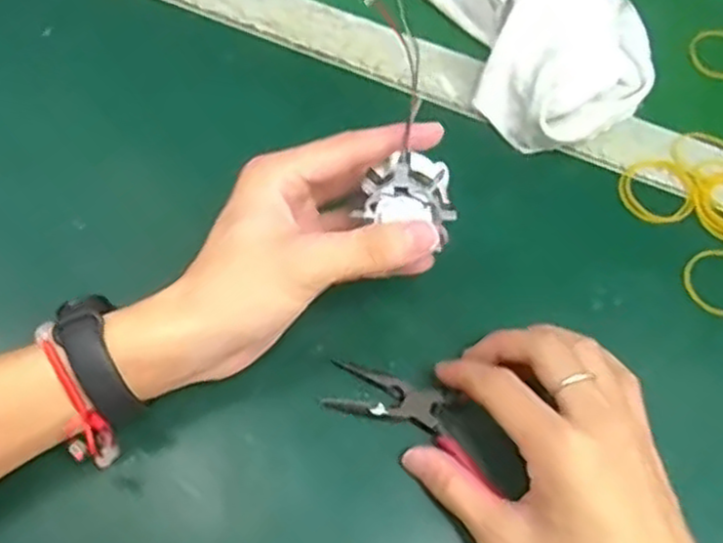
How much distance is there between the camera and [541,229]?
0.398 m

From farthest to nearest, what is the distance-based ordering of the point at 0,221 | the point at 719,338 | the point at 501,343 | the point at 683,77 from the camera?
the point at 0,221 > the point at 683,77 > the point at 719,338 > the point at 501,343

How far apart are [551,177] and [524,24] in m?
0.089

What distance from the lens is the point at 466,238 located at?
0.385 m

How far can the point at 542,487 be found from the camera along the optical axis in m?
0.297

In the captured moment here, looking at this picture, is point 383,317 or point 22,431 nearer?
point 22,431

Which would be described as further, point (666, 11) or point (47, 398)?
point (666, 11)

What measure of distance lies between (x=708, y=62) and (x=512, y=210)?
188mm

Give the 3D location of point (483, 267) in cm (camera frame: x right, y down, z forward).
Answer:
(6.2, -0.2, 38.1)

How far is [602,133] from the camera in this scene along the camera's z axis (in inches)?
17.03

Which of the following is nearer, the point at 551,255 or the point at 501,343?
the point at 501,343

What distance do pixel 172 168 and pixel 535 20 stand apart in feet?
0.989

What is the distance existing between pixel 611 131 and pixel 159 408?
11.54 inches

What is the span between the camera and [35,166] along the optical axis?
56.9 centimetres

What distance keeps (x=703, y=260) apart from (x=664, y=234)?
2.3 centimetres

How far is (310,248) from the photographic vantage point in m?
0.308

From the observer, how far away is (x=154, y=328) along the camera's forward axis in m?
0.305

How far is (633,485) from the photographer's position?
28.9 cm

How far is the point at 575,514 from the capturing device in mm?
289

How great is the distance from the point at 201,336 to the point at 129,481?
3.94 inches

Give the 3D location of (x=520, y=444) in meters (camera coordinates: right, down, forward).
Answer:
(0.065, 0.071, 0.306)

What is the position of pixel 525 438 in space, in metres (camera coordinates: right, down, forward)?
(0.067, 0.068, 0.305)

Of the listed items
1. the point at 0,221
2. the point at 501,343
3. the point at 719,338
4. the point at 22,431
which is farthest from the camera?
the point at 0,221
